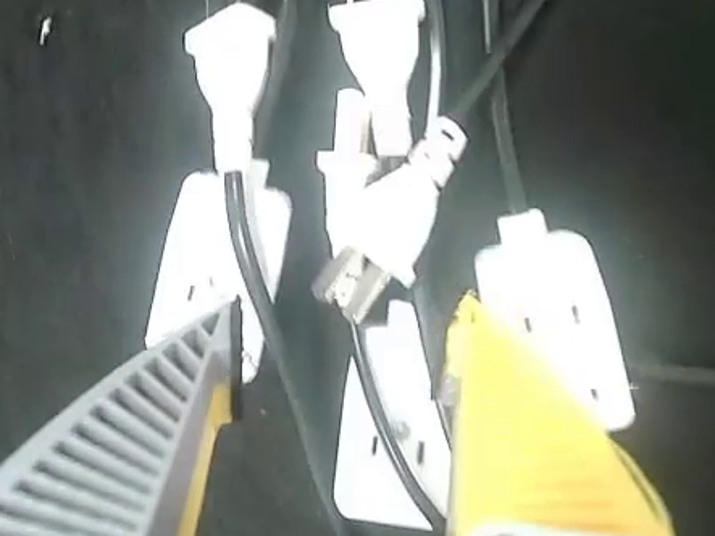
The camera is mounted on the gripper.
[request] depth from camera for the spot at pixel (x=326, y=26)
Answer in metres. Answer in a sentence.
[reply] In this image, the depth of the spot at pixel (x=326, y=26) is roughly 0.198 m.
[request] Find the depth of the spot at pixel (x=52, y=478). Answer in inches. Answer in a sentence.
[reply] The camera sees the spot at pixel (x=52, y=478) at a depth of 3.5 in.
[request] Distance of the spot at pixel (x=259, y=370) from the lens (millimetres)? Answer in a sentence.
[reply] In camera coordinates, the spot at pixel (x=259, y=370) has a depth of 215 mm.
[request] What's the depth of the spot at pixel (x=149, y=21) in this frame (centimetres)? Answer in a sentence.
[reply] The depth of the spot at pixel (x=149, y=21) is 20.3 cm.
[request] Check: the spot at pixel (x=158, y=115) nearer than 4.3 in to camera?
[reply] No
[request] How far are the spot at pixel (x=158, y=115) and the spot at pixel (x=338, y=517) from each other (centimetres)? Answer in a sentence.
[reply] The real-world distance between the spot at pixel (x=158, y=115) and the spot at pixel (x=338, y=517) is approximately 12.6 cm.
